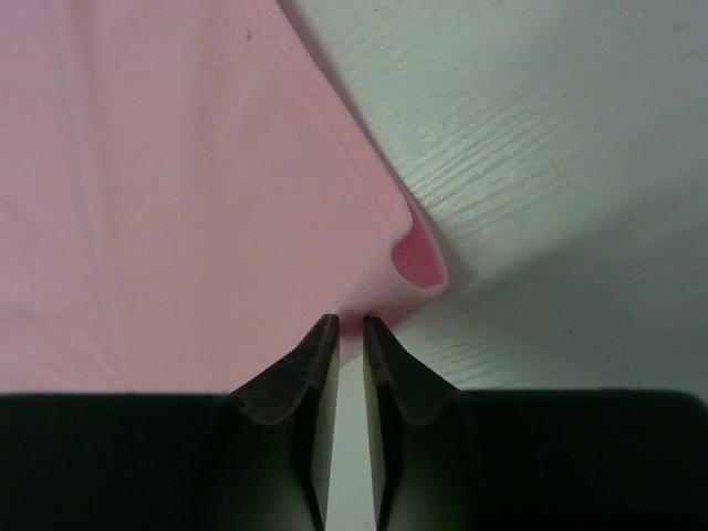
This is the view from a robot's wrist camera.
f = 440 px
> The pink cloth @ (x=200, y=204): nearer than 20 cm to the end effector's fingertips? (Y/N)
Y
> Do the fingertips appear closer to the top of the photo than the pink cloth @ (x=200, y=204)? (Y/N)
N
